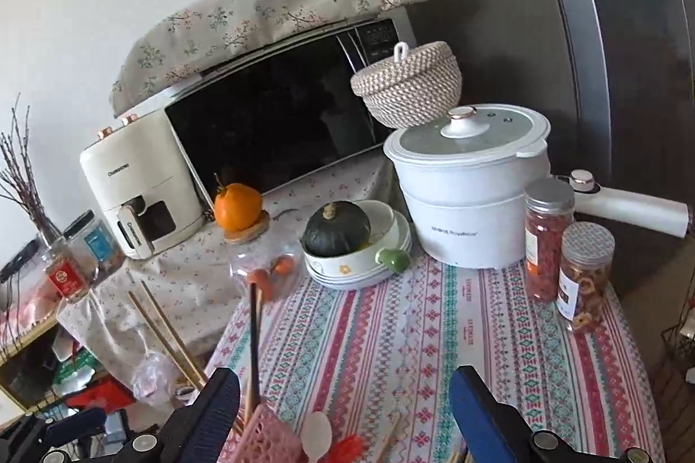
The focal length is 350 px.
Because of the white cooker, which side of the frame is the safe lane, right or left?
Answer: left
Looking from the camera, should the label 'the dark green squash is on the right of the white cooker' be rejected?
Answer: yes
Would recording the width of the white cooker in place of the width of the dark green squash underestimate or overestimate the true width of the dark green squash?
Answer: overestimate
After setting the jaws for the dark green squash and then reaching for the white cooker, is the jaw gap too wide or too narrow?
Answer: too narrow
